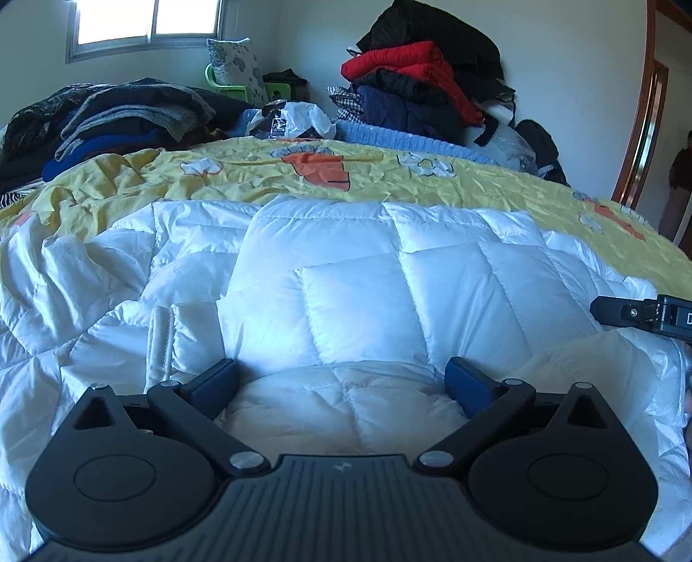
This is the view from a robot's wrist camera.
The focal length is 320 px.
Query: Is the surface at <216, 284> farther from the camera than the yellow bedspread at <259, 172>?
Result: No.
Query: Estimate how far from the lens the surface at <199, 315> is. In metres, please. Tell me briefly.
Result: It's roughly 0.140 m from the lens.
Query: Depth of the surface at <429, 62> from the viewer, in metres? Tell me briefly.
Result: 1.090 m, roughly.
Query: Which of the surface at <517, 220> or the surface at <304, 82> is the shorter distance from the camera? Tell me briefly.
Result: Closer: the surface at <517, 220>
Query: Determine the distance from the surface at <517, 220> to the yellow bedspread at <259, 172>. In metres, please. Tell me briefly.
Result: That's roughly 0.279 m.
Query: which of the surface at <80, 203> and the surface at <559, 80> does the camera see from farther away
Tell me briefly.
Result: It would be the surface at <559, 80>.
